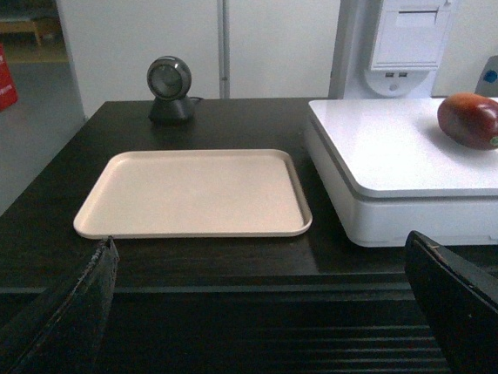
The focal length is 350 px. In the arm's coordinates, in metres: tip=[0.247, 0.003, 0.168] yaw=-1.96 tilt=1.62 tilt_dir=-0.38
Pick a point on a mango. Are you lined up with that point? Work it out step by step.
Mango: pixel (469, 120)
Going straight down, the gripper lands: below the image
Error right in the image ≈ 0.271 m
Error up in the image ≈ 0.304 m
Image right, in the arm's axes = (cos(yaw), sin(yaw)) = (cos(-1.96), sin(-1.96)) = (-0.379, -0.925)
Image up, in the arm's axes = (-sin(yaw), cos(yaw)) = (0.925, -0.379)
Move = error right · image right + error up · image up = 0.271 · (-0.379, -0.925) + 0.304 · (0.925, -0.379) = (0.178, -0.366) m
Target = tip + move = (0.247, 0.003) + (0.178, -0.366) = (0.425, -0.363) m
Length of the move = √(0.178² + (-0.366)²) = 0.407 m
Lined up (within 0.02 m)? 0.407 ≥ 0.02, so no
